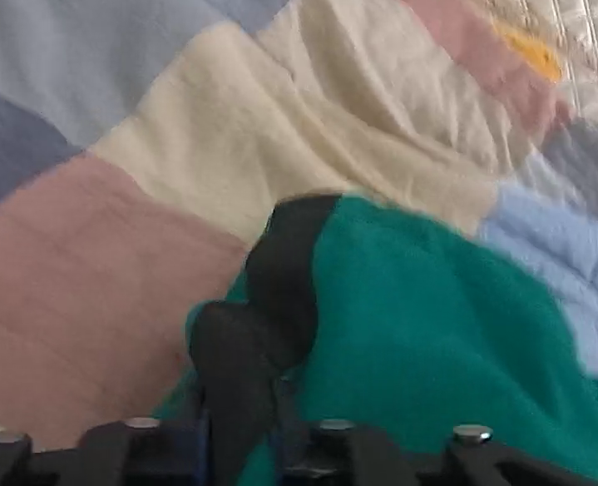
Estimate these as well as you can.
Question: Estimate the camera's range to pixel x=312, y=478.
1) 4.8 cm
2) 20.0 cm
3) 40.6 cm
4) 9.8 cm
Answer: 4

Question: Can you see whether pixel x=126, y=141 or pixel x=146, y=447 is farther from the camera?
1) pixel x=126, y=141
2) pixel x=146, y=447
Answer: 1

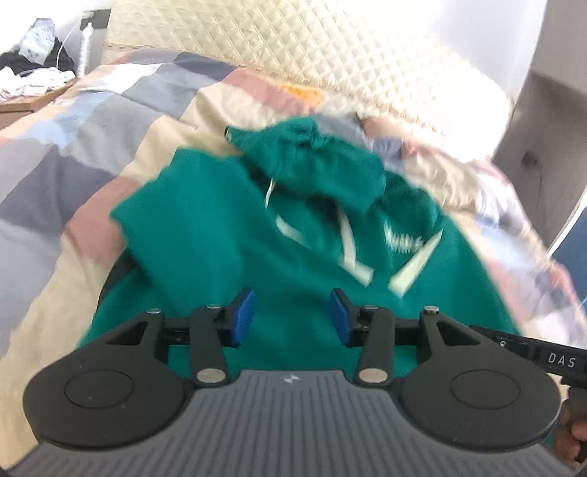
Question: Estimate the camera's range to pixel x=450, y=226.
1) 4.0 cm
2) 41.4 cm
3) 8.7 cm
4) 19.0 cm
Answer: 2

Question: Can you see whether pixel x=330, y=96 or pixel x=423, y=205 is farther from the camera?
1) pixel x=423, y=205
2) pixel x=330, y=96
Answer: 2

